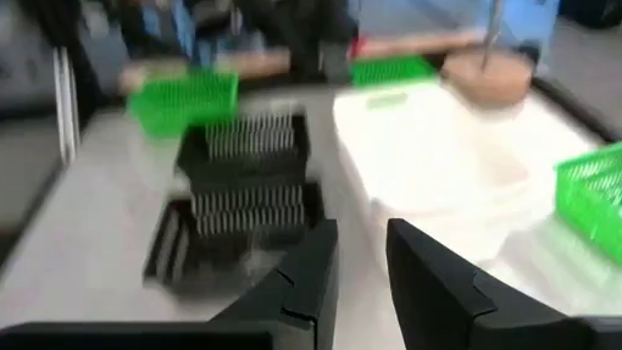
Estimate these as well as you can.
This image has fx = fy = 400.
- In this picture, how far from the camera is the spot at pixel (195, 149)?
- The estimated depth of the spot at pixel (195, 149) from the camera is 0.514 m.
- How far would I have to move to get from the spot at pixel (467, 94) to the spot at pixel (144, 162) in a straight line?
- The direct distance between the spot at pixel (467, 94) and the spot at pixel (144, 162) works out to 0.491 m.
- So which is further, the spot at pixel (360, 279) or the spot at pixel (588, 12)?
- Between the spot at pixel (360, 279) and the spot at pixel (588, 12), the more distant from the lens is the spot at pixel (588, 12).
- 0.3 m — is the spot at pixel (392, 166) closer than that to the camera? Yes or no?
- no
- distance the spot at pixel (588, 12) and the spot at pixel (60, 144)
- Taking depth into account, the spot at pixel (588, 12) and the spot at pixel (60, 144) are 3.677 m apart.
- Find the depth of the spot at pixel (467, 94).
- The depth of the spot at pixel (467, 94) is 0.611 m.
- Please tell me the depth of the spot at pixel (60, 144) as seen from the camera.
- In camera coordinates, the spot at pixel (60, 144) has a depth of 0.604 m.
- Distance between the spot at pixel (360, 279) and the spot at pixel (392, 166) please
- The real-world distance between the spot at pixel (360, 279) and the spot at pixel (392, 166) is approximately 0.143 m.
